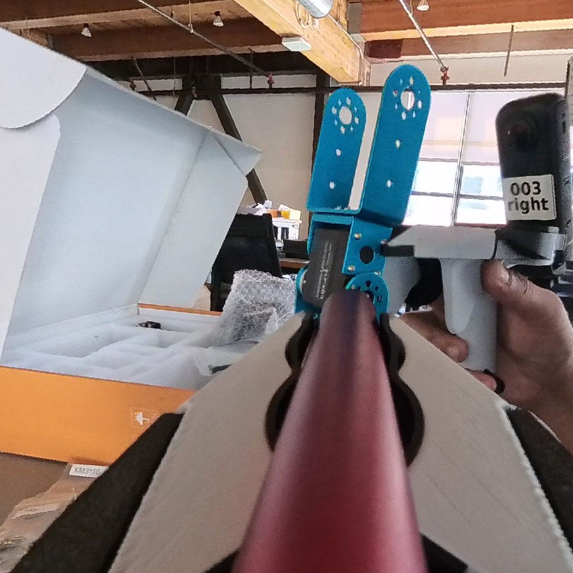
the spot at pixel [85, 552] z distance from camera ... 0.066 m.
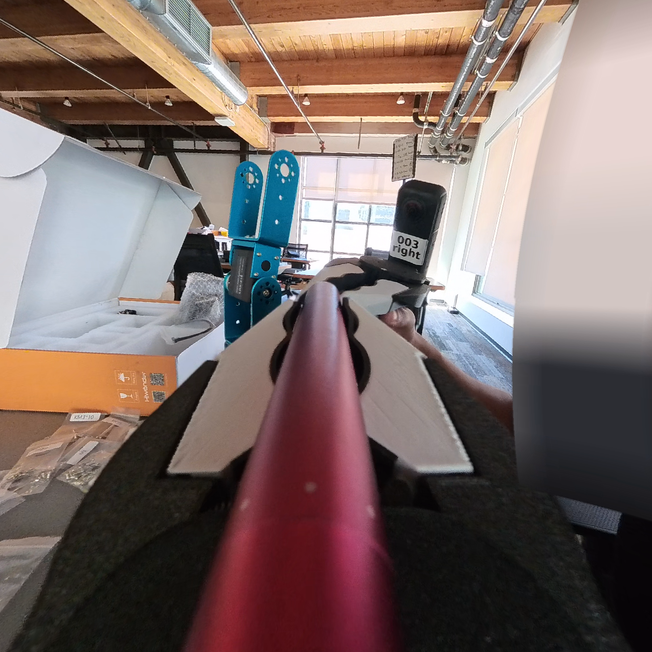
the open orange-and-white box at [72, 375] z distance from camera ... 0.361 m.
